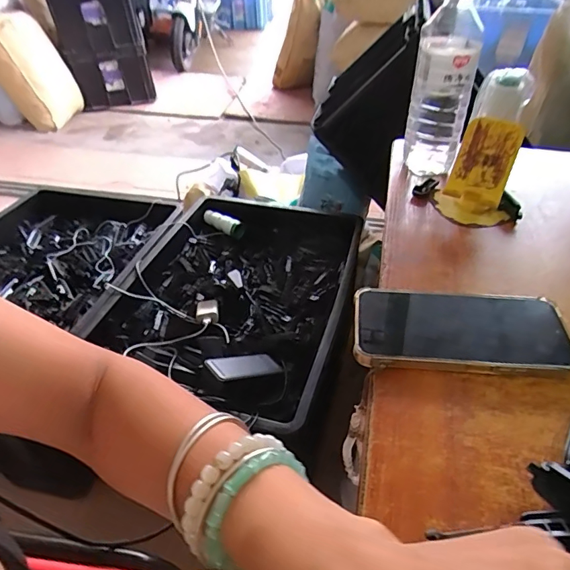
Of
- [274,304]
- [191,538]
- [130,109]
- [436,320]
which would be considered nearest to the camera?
[191,538]

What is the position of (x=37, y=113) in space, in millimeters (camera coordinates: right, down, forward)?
(-1213, -841, 2284)

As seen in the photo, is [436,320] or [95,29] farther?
[95,29]

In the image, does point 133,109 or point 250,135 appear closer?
point 250,135

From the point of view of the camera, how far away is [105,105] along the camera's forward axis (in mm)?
2541

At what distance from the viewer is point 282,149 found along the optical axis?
6.891 ft

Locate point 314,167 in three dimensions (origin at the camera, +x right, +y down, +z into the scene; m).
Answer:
(0.076, -0.298, 1.145)

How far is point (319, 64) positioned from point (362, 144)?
174.0 centimetres

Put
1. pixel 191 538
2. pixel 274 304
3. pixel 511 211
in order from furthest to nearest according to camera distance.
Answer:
pixel 274 304
pixel 511 211
pixel 191 538

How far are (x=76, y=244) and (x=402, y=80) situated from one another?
78.0 cm

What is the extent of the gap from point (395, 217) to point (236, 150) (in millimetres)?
1038

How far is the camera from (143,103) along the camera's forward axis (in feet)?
8.539

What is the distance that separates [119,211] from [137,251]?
0.188 m

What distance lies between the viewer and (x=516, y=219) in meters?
0.497

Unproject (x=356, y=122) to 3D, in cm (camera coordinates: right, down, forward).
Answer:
(14.9, -33.6, 92.9)

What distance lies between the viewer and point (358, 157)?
3.132 feet

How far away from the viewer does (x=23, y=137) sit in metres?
2.270

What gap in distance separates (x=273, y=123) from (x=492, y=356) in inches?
91.41

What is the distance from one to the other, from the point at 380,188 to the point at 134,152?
60.38 inches

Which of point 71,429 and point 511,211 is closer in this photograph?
point 71,429

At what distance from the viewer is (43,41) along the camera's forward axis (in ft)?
7.848

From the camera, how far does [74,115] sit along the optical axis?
2511mm

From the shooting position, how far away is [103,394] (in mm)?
253
